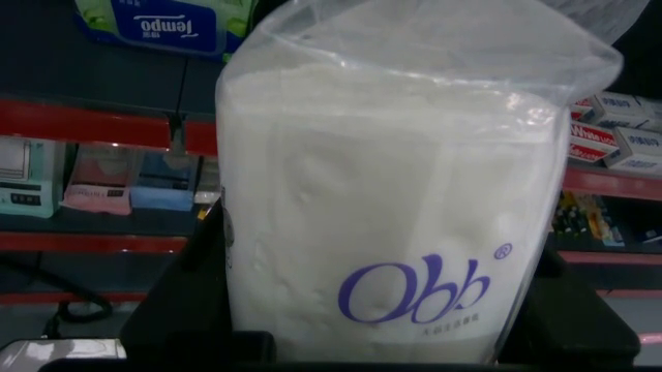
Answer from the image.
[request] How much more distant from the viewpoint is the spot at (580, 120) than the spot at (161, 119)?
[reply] 18.1 cm.
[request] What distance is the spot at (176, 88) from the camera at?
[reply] 37.0 cm.
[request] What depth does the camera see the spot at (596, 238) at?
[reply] 98.5 cm.
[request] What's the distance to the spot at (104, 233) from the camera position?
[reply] 66.6 cm.
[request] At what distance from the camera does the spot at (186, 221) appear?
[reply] 71.4 cm.
